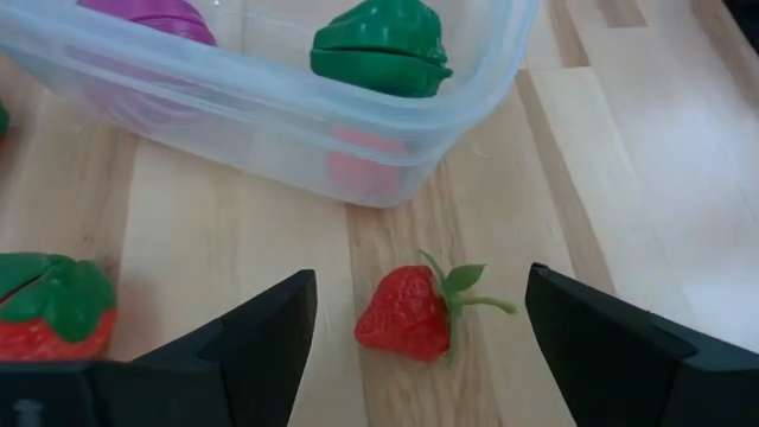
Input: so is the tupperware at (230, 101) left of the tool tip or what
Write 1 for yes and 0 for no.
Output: 1
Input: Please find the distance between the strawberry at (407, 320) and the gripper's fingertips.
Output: 0.016 m
